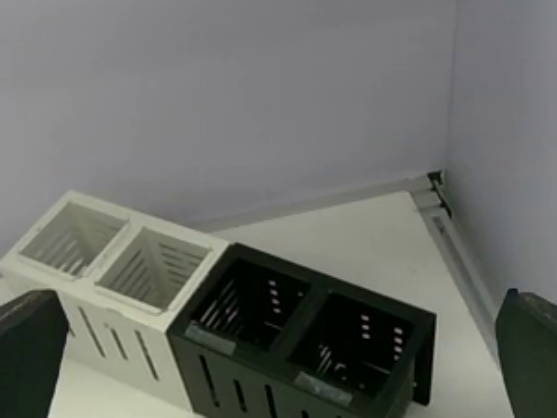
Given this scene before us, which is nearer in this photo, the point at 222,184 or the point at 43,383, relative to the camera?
the point at 43,383

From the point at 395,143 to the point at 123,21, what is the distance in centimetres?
34.5

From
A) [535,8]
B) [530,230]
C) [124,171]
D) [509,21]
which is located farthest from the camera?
[124,171]

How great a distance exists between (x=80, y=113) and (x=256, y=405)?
353 mm

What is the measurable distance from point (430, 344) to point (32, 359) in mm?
494

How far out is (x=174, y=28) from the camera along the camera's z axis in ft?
2.313

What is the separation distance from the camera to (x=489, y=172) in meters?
0.748

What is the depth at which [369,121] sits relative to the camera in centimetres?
82.8

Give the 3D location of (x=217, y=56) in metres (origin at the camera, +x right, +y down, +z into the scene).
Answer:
(-0.062, -0.154, 0.735)

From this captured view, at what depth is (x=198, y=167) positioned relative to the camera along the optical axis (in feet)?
2.709

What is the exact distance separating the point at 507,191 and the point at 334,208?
0.214 meters

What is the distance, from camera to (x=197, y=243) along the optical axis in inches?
25.61

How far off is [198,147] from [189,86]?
0.079 m

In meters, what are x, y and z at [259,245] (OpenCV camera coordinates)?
(-0.021, 0.041, 0.824)

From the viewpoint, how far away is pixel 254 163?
2.748 feet

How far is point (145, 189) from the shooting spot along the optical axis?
2.728ft

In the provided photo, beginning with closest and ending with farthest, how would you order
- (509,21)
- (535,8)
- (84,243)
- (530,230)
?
(535,8)
(509,21)
(530,230)
(84,243)

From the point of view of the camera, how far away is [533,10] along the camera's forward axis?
1.923ft

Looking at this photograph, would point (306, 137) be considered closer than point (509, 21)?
No

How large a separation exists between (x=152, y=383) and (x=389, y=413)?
24.6 centimetres

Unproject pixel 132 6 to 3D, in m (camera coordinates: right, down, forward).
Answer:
(-0.137, -0.190, 0.682)

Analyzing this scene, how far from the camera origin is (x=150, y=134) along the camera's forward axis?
2.565ft

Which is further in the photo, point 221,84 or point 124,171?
point 124,171
